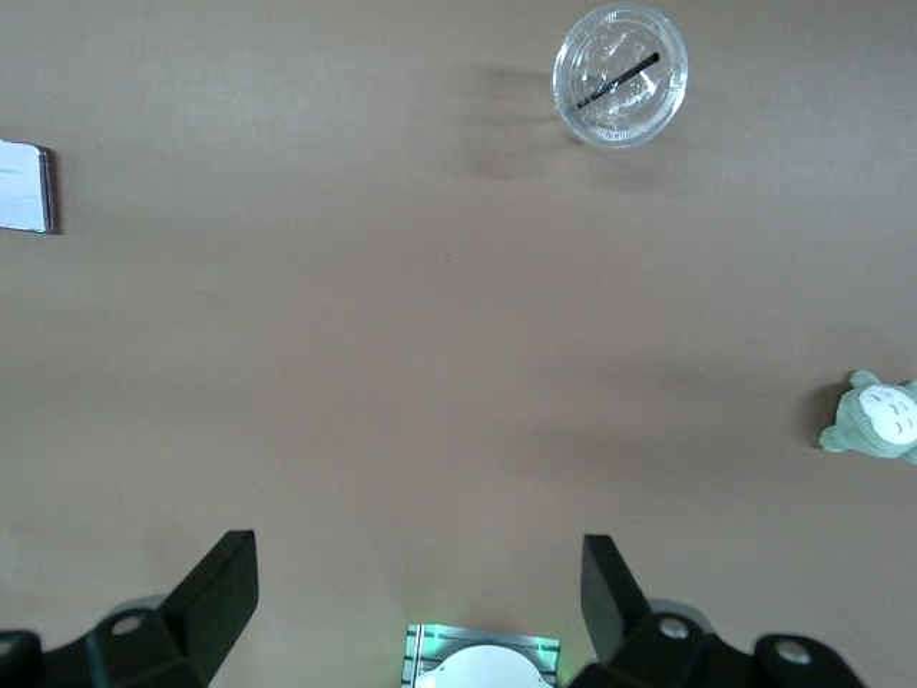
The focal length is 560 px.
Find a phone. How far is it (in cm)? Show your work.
Pixel: (26, 187)
Edge pixels: (29, 144), (29, 231)
Span in pixels = 231 - 144 = 87 px
Actual span ≈ 8.7 cm
Depth = focal length * actual span / span in pixels = 560 * 8.7 / 87 = 56.0 cm
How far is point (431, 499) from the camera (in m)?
0.66
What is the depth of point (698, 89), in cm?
53.6
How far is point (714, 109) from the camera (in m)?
0.54
